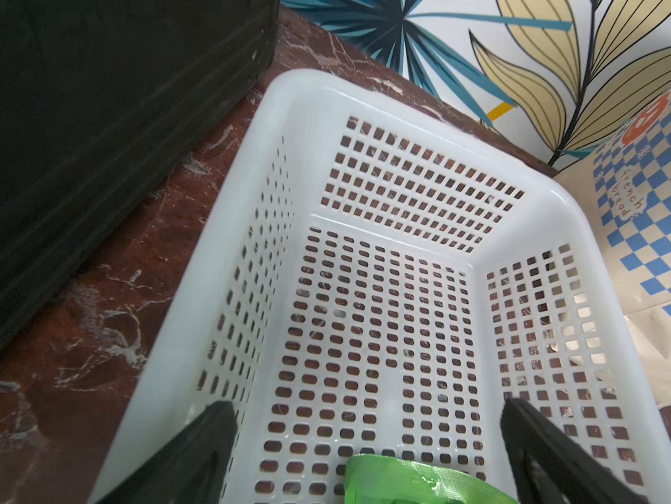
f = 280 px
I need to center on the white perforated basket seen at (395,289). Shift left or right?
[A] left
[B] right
[B] right
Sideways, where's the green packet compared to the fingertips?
10 mm to the right.
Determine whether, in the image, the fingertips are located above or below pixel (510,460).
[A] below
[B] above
[B] above
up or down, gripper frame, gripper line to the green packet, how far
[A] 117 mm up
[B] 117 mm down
[B] 117 mm down
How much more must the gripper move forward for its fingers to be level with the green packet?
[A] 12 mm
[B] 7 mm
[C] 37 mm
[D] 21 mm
[C] 37 mm
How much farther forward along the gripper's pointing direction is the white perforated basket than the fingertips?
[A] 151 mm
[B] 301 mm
[A] 151 mm
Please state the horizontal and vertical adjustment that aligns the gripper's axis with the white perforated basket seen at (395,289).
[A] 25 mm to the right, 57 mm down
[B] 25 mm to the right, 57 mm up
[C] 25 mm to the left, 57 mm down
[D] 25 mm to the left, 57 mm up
[A] 25 mm to the right, 57 mm down
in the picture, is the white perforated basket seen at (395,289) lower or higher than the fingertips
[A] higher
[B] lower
[A] higher
